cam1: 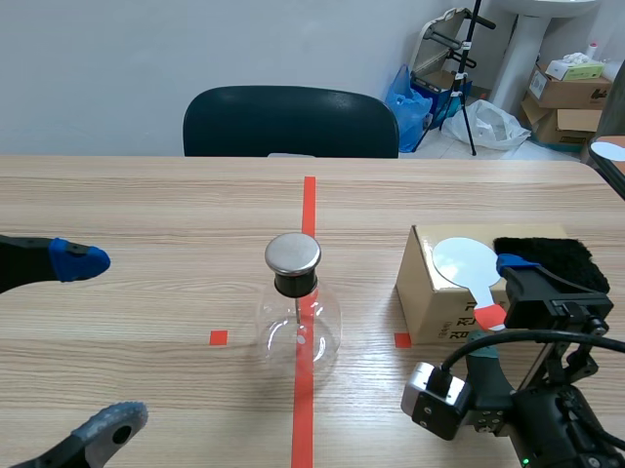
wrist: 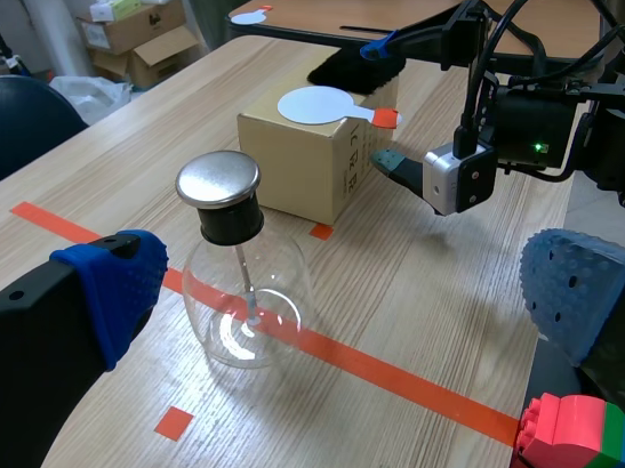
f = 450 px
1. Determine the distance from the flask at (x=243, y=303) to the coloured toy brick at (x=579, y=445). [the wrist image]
0.213 meters
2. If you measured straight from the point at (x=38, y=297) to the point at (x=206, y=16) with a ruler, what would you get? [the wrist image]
1.338 meters
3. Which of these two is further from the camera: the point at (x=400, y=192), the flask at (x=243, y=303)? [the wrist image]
The point at (x=400, y=192)
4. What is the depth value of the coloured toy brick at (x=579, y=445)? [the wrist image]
0.250 meters
